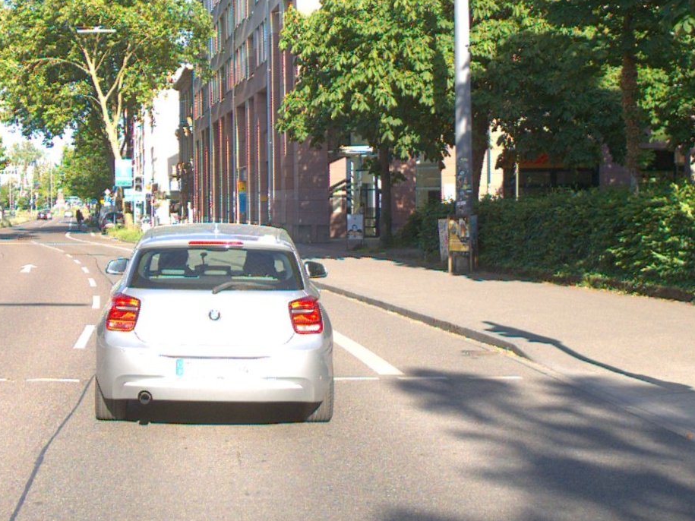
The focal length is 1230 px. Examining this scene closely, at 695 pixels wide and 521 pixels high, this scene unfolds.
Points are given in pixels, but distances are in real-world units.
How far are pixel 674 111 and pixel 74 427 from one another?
36104 mm

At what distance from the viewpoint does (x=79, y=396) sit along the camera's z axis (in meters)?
10.6

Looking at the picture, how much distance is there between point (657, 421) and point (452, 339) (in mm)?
6101

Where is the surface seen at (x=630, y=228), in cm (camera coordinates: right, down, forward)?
(480, -52, 2156)

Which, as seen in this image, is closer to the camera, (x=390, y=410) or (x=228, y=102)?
(x=390, y=410)

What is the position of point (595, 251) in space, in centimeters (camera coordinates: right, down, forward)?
(442, -18, 2265)

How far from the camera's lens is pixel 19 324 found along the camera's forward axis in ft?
56.7

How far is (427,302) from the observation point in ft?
68.0

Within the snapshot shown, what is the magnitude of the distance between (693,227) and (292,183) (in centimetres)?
3764

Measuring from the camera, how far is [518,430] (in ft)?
30.4

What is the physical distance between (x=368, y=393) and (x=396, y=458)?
9.17 feet

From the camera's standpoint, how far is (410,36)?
97.5ft

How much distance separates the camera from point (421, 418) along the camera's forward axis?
976 cm

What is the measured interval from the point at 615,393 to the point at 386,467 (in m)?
3.88

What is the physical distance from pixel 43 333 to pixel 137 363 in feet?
27.6

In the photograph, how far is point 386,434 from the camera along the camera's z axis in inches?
357

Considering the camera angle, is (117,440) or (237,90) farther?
(237,90)

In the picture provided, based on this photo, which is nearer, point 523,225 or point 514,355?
point 514,355

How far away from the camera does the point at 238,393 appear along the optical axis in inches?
345

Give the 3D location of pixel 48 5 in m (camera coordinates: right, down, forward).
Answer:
(-17.19, -13.96, 68.82)

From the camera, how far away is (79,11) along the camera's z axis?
68.7 metres

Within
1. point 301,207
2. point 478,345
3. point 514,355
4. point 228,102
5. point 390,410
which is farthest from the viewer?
point 228,102

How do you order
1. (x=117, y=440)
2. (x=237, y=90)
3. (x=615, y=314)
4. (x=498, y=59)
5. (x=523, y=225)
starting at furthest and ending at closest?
(x=237, y=90) > (x=498, y=59) > (x=523, y=225) > (x=615, y=314) > (x=117, y=440)
